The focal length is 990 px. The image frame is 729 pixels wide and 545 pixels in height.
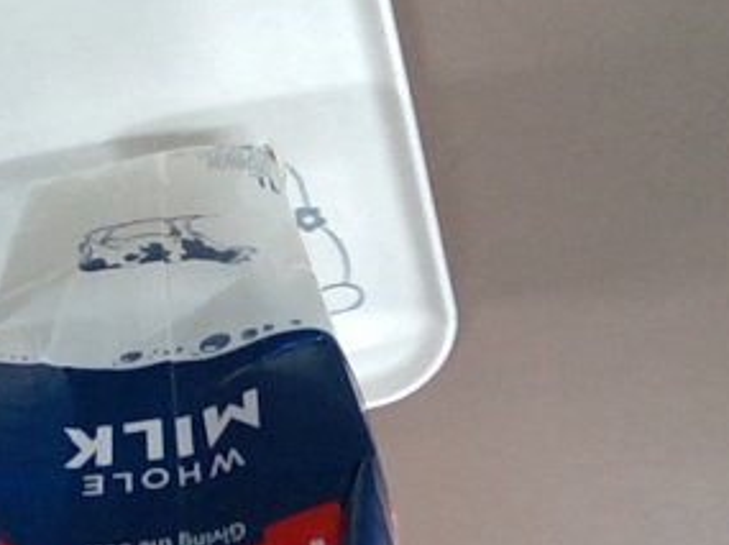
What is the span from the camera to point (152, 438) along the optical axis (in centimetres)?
15.9

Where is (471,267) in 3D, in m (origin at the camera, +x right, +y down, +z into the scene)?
(0.036, -0.001, 0.353)

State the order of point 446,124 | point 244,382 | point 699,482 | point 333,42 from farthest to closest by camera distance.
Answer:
point 699,482 > point 446,124 > point 333,42 > point 244,382

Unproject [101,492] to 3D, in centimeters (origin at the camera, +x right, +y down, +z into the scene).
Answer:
(-4.1, 3.4, 14.9)

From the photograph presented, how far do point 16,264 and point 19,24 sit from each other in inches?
4.35

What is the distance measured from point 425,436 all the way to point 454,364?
0.117 ft

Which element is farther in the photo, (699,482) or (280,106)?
(699,482)

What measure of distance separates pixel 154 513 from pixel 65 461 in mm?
19

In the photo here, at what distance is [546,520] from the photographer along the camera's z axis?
1.376ft

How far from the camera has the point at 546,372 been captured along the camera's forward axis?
37.9 cm

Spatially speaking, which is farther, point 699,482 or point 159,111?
point 699,482

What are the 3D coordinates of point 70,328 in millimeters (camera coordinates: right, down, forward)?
(-56, 11, 183)

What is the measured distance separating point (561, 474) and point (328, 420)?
264 millimetres

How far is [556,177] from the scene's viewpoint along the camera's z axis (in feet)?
1.109

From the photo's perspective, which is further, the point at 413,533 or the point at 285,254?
the point at 413,533

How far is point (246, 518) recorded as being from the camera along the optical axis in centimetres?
14.7

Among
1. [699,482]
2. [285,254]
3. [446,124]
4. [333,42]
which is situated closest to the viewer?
[285,254]

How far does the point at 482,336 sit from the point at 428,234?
0.170 feet

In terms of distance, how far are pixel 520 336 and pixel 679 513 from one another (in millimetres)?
120

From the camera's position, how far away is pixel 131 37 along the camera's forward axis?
296 millimetres

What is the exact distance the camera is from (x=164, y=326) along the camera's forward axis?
18.3 centimetres

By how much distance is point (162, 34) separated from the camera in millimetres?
296

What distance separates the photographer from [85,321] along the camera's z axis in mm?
185
